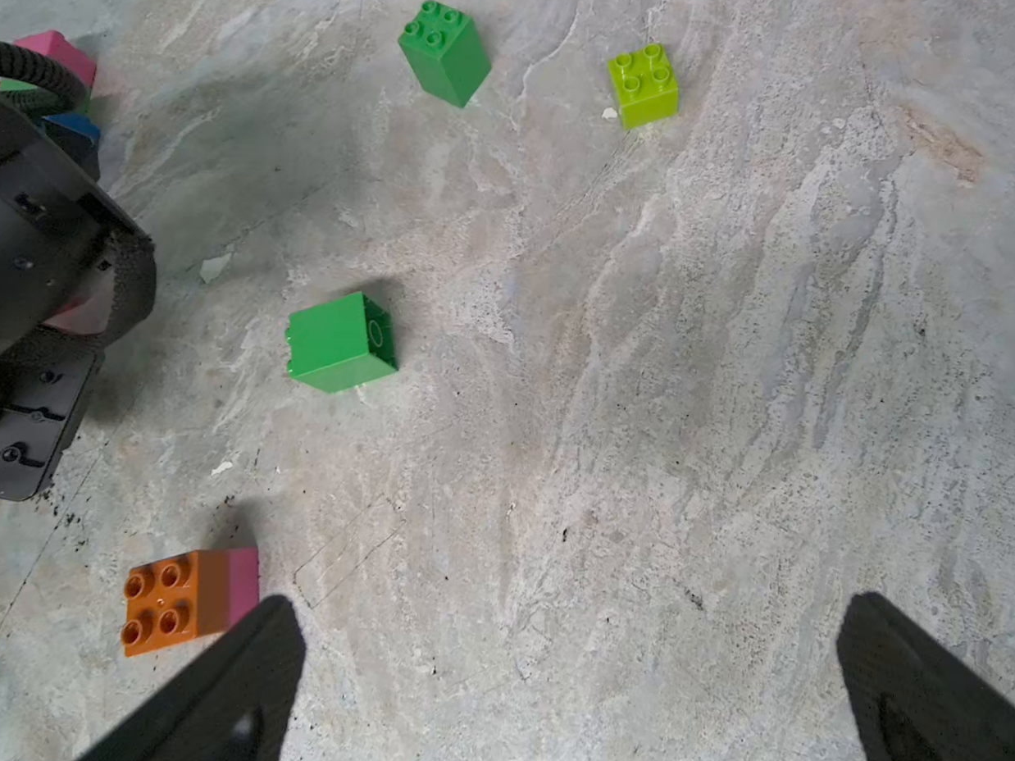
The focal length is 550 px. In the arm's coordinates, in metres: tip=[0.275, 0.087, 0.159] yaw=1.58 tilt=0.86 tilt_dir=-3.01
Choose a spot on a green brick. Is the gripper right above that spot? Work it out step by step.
Green brick: pixel (442, 44)
Going straight down, the gripper lands at: (613, 582)
Offset right in the picture: about -0.085 m
Offset up in the picture: about 0.256 m
Picture right, in the arm's axes = (cos(yaw), sin(yaw)) = (cos(1.58), sin(1.58)) = (-0.009, 1.000)
Picture up, in the arm's axes = (-sin(yaw), cos(yaw)) = (-1.000, -0.009)
Move = offset right * picture right + offset up * picture up = -0.085 * (-0.009, 1.000) + 0.256 * (-1.000, -0.009) = (-0.255, -0.087) m
New position = tip + move = (0.275, 0.087) + (-0.255, -0.087) = (0.020, 0.000) m
Distance to move = sqrt((-0.255)^2 + (-0.087)^2) = 0.269 m
Lined up (within 0.02 m)? 0.269 >= 0.02, so no
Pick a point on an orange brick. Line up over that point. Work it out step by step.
Orange brick: pixel (175, 591)
Going straight down, the gripper lands at: (613, 582)
Offset right in the picture: about -0.179 m
Offset up in the picture: about -0.004 m
Picture right, in the arm's axes = (cos(yaw), sin(yaw)) = (cos(1.58), sin(1.58)) = (-0.009, 1.000)
Picture up, in the arm's axes = (-sin(yaw), cos(yaw)) = (-1.000, -0.009)
Move = offset right * picture right + offset up * picture up = -0.179 * (-0.009, 1.000) + (-0.004) * (-1.000, -0.009) = (0.006, -0.179) m
New position = tip + move = (0.275, 0.087) + (0.006, -0.179) = (0.281, -0.092) m
Distance to move = sqrt(0.006^2 + (-0.179)^2) = 0.179 m
Already lined up (within 0.02 m)? 0.179 >= 0.02, so no
